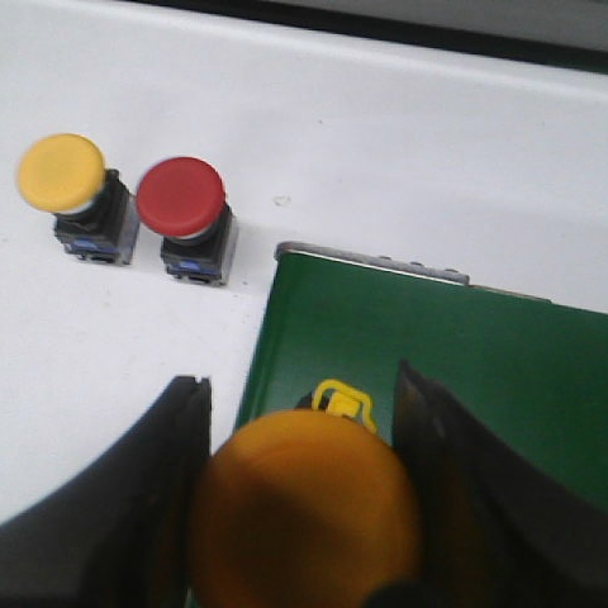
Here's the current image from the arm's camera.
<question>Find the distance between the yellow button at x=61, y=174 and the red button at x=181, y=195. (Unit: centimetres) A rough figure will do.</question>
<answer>~5cm</answer>
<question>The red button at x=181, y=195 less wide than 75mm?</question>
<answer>yes</answer>
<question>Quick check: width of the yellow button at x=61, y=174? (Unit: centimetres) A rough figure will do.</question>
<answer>~4cm</answer>
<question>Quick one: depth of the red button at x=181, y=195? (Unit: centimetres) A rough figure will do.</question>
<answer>~27cm</answer>
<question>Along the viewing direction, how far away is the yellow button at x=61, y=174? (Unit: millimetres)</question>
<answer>~271mm</answer>
